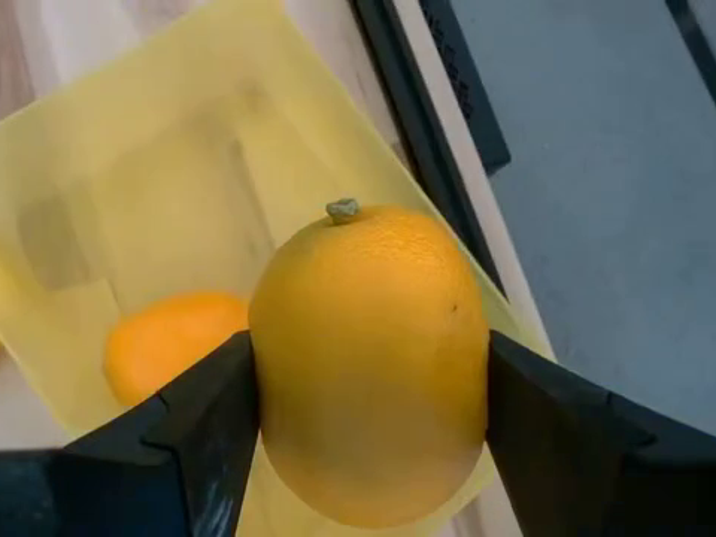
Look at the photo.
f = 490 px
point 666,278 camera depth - 1327 millimeters
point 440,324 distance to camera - 88 millimeters
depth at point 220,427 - 73 millimeters
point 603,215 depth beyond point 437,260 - 1225 millimeters
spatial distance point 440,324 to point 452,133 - 238 millimeters
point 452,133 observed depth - 303 millimeters
